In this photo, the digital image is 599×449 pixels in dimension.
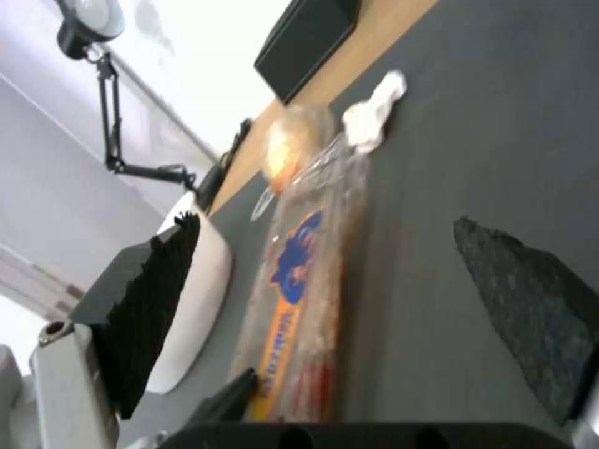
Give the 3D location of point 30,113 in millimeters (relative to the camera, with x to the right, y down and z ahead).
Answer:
(-959, -299, 1067)

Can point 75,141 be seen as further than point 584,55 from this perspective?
Yes

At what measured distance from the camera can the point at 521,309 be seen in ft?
0.279

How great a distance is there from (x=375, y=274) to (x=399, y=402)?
2.93 inches

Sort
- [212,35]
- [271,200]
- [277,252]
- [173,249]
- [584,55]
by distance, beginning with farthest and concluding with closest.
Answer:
[212,35] > [271,200] > [277,252] > [584,55] > [173,249]

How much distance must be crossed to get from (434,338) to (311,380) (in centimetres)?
7.5

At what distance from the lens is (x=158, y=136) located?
3.290 feet

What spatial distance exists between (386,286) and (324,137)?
0.594ft

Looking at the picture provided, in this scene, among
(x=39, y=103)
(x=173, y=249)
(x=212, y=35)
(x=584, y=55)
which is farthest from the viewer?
(x=39, y=103)

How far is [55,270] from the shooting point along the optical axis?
957 mm

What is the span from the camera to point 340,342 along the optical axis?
226 mm

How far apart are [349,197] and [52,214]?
1148 mm

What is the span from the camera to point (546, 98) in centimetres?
18.8

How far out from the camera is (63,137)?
44.22 inches

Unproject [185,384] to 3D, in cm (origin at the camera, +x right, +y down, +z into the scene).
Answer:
(-15.0, 15.4, 39.2)

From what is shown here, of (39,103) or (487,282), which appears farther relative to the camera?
(39,103)

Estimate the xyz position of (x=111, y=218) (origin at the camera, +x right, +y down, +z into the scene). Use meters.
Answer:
(-0.712, -0.020, 1.135)

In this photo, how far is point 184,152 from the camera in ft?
3.355

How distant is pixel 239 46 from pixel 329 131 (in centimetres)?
52.3

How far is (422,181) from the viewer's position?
236 mm

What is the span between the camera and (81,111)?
41.45 inches

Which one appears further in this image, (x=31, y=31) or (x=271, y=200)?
(x=31, y=31)
